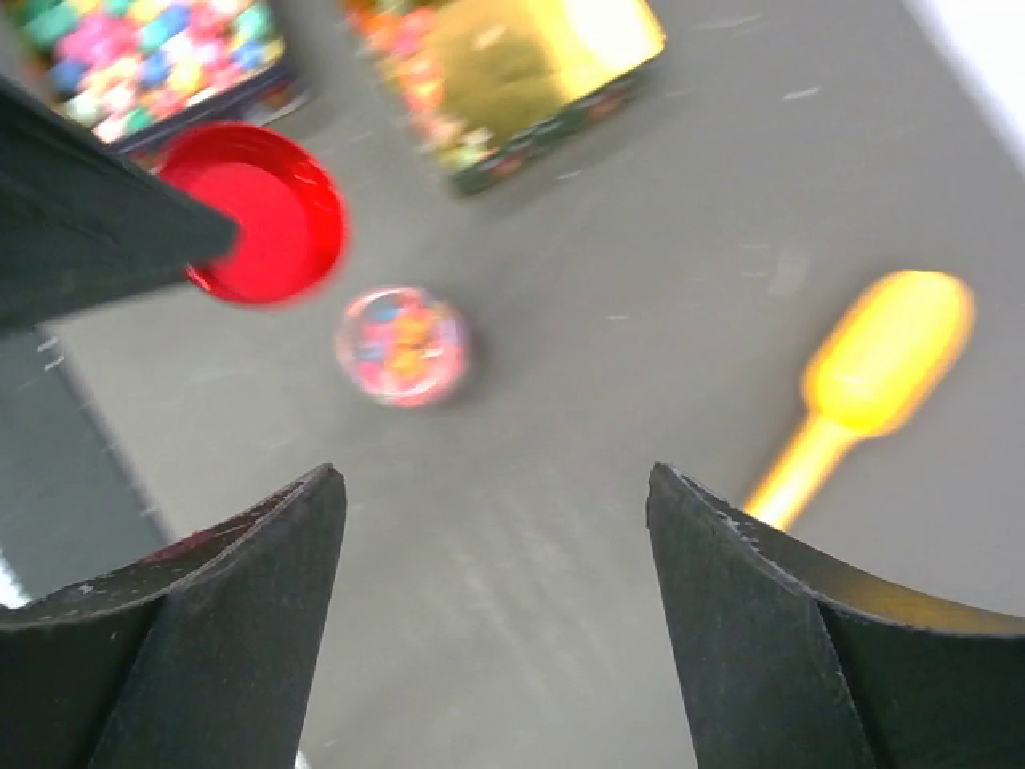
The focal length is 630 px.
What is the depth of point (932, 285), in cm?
41.4
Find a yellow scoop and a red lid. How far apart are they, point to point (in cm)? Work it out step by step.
Yellow scoop: at (902, 335), depth ≈ 41.2 cm
Red lid: at (244, 169), depth ≈ 22.0 cm
Gap in the image plane ≈ 35.6 cm
Depth gap = 41.2 - 22.0 = 19.2 cm
Distance = sqrt(gap in the image plane^2 + depth gap^2) = sqrt(35.6^2 + 19.2^2) = 40.4 cm
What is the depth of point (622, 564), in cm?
46.5
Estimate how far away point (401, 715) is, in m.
0.463
